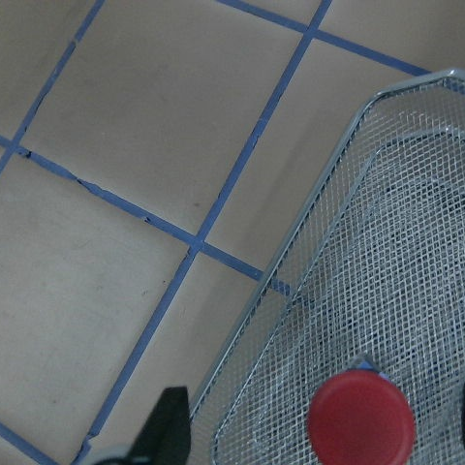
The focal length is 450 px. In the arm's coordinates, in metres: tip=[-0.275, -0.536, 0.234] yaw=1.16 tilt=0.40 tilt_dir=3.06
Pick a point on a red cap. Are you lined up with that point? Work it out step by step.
Red cap: at (359, 420)
Spot straight below the gripper: (323, 393)
Offset right in the image ≈ 0.013 m
Offset up in the image ≈ -0.009 m
Image right, in the arm's axes = (cos(yaw), sin(yaw)) = (cos(1.16), sin(1.16)) = (0.399, 0.917)
Image up, in the arm's axes = (-sin(yaw), cos(yaw)) = (-0.917, 0.399)
Move = offset right × image right + offset up × image up = 0.013 × (0.399, 0.917) + (-0.009) × (-0.917, 0.399) = (0.013, 0.008) m
Goal = tip + move = (-0.275, -0.536) + (0.013, 0.008) = (-0.262, -0.528) m
Distance to move = √(0.013² + 0.008²) = 0.015 m
Lined up (within 0.02 m)? 0.015 < 0.02, so yes
